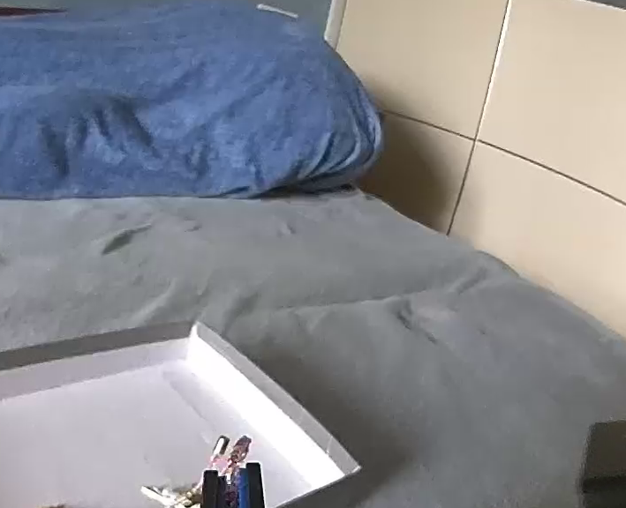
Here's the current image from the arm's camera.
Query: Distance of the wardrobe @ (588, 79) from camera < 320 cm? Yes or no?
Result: yes
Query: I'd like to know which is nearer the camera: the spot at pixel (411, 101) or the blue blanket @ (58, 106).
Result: the blue blanket @ (58, 106)
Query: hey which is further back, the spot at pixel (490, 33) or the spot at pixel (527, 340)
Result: the spot at pixel (490, 33)
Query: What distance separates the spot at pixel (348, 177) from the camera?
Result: roughly 115.0 cm
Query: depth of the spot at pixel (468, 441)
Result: roughly 40.8 cm
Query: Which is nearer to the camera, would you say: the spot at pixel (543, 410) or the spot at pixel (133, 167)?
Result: the spot at pixel (543, 410)
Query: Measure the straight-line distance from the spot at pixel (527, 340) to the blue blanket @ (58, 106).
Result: roughly 82.8 cm
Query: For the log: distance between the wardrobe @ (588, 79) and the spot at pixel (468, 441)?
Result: roughly 124.3 cm
